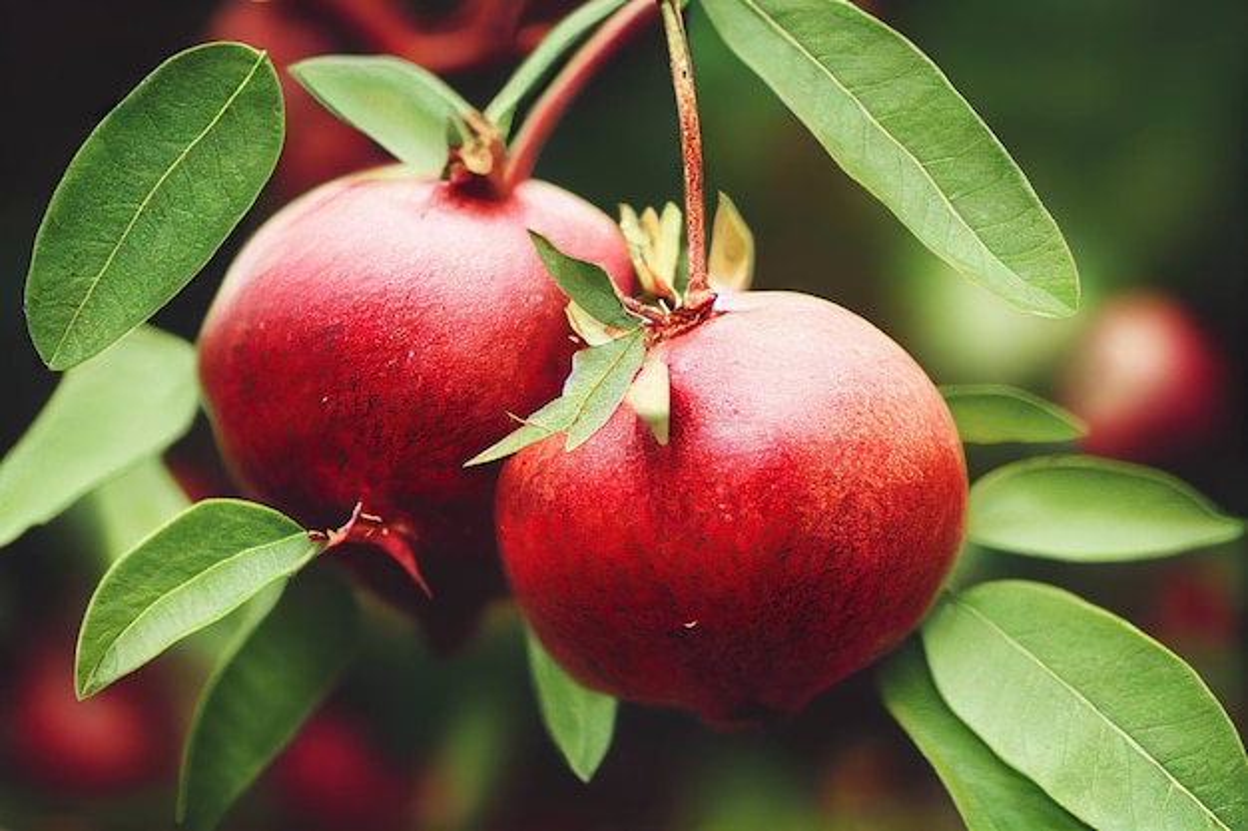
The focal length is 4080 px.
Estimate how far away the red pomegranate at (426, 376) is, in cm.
70.9
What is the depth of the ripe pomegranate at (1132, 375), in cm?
97.1
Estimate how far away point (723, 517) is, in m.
0.685
